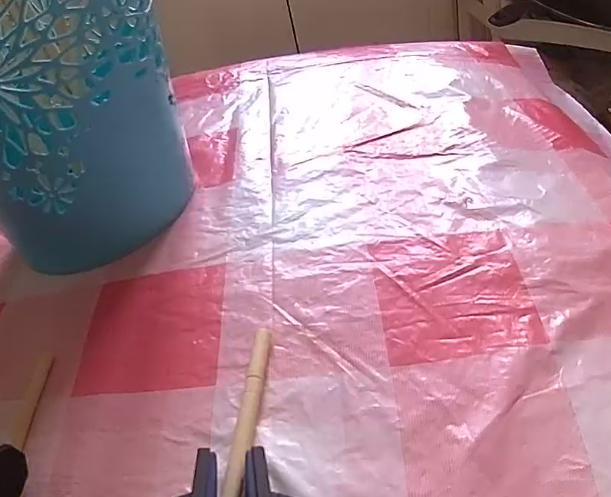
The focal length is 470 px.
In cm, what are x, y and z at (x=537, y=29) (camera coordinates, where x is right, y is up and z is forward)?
(41.7, 40.6, 70.3)

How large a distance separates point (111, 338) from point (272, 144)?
0.136 metres

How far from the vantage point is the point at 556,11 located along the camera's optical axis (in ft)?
2.322

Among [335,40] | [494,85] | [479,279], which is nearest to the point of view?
[479,279]

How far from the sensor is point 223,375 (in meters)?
0.146

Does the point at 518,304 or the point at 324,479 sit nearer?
the point at 324,479

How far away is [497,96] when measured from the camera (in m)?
0.265

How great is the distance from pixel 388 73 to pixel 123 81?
7.48 inches

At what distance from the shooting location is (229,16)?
978 mm

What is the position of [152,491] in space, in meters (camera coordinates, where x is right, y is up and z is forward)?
(-0.043, -0.069, 0.117)

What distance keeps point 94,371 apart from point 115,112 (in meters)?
0.098

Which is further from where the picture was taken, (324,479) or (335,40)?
(335,40)

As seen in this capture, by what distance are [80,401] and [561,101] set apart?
12.41 inches

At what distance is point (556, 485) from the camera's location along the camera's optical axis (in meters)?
0.102

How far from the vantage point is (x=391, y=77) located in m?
0.292

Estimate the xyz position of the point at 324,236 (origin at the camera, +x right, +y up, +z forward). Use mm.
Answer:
(8, 5, 190)

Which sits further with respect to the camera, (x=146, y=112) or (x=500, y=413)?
(x=146, y=112)

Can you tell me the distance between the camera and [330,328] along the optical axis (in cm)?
15.5

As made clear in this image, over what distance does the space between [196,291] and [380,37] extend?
989mm

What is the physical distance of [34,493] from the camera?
0.386 feet

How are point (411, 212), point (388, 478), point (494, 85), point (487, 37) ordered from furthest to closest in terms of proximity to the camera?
point (487, 37) → point (494, 85) → point (411, 212) → point (388, 478)

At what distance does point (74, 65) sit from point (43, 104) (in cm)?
1.7

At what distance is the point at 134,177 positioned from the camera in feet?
0.606
